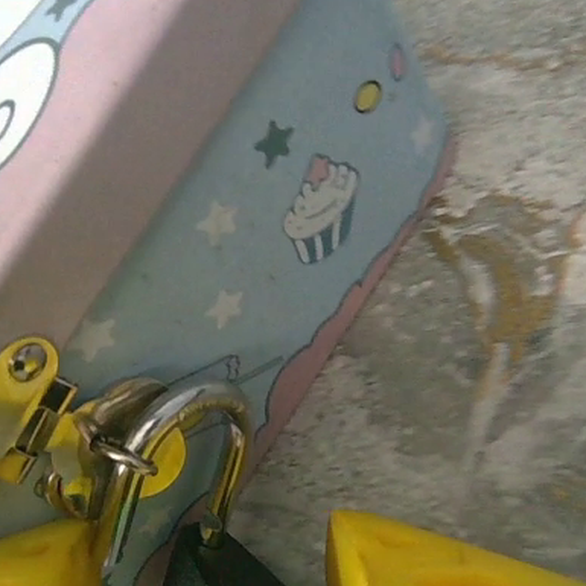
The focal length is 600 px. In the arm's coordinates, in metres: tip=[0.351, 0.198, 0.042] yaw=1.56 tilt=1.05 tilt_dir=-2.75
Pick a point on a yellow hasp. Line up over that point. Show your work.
Yellow hasp: pixel (0, 410)
Where the gripper would land: (237, 547)
Offset right in the image ~ -0.004 m
Offset up in the image ~ 0.012 m
Image right, in the arm's axes = (cos(yaw), sin(yaw)) = (cos(1.56), sin(1.56)) = (0.011, 1.000)
Image up, in the arm's axes = (-sin(yaw), cos(yaw)) = (-1.000, 0.011)
Move = offset right * image right + offset up * image up = -0.004 * (0.011, 1.000) + 0.012 * (-1.000, 0.011) = (-0.012, -0.004) m
Target = tip + move = (0.351, 0.198) + (-0.012, -0.004) = (0.339, 0.194) m
Distance to move = sqrt((-0.012)**2 + (-0.004)**2) = 0.013 m
Lined up already (within 0.02 m)? 0.013 < 0.02, so yes
